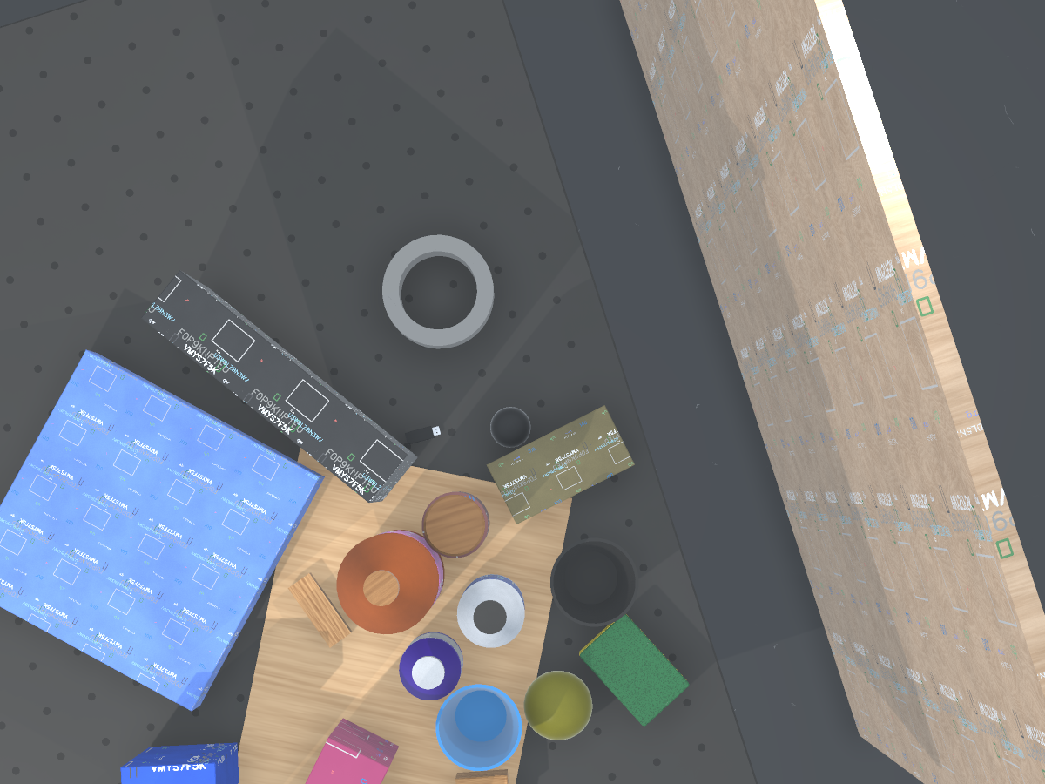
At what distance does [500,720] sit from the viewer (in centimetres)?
226.9

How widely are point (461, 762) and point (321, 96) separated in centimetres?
66.9

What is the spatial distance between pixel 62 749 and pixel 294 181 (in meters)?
0.60

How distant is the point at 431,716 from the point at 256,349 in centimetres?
43.0

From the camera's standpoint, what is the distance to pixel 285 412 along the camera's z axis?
208.2cm

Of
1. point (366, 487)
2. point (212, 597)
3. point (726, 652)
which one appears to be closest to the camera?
point (366, 487)

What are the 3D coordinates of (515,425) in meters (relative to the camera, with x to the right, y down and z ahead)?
(-0.007, 0.033, 2.247)

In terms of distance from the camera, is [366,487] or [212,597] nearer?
[366,487]

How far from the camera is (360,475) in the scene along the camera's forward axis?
208.0 centimetres

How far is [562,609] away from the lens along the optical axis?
7.117 ft

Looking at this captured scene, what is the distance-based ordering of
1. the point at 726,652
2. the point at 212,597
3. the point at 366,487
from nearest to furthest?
the point at 366,487 < the point at 212,597 < the point at 726,652

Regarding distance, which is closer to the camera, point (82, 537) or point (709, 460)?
point (82, 537)

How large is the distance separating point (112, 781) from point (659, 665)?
21.59 inches

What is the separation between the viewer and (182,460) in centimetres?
222.2

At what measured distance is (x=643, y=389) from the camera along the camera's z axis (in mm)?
3159

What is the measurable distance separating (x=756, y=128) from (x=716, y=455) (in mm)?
914

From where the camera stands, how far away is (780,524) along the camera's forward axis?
315.2cm

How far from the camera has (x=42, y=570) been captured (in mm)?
2218

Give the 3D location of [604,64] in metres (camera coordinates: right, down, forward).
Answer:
(0.113, -0.450, 3.177)

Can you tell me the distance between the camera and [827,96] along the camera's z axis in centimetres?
187.3

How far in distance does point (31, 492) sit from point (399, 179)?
47.0cm

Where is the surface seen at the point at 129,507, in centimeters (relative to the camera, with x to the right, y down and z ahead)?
(-37.7, 11.1, 222.0)
